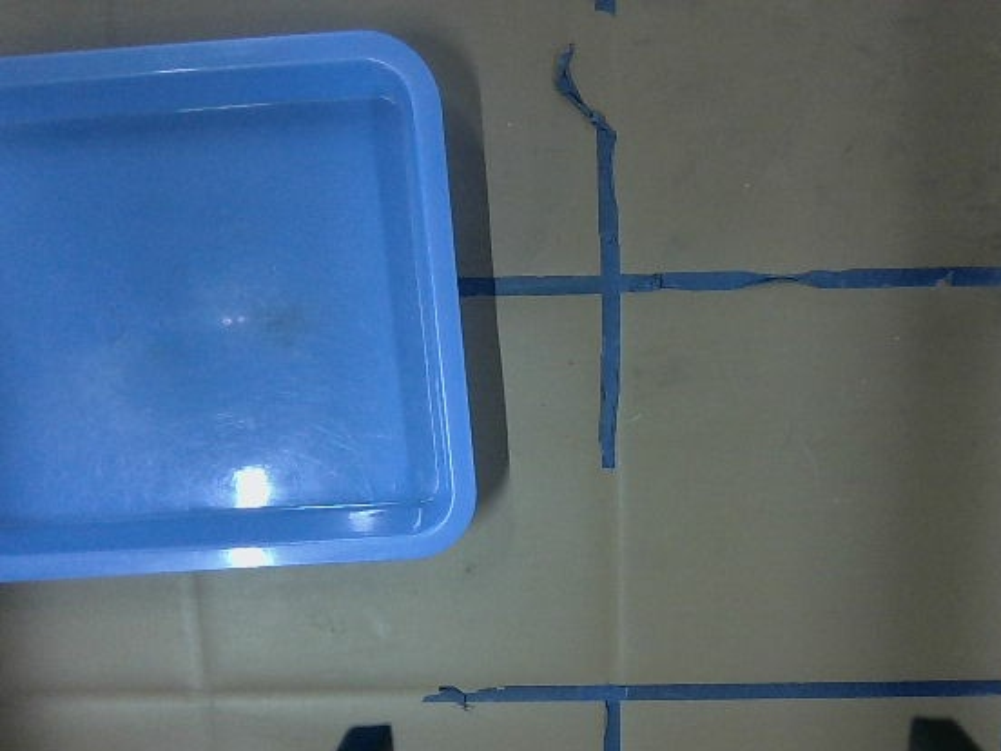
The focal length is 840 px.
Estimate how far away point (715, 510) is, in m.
0.478
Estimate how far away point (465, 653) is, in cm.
49.9
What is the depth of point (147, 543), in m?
0.464
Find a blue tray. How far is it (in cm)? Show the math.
Pixel: (231, 345)
Endpoints: (211, 43), (239, 565)
Size in pixels = √((239 - 211)² + (565 - 43)²) = 523 px
Real size ≈ 26.3 cm
Distance = focal length · real size / size in pixels = 840 · 26.3 / 523 = 42.2 cm
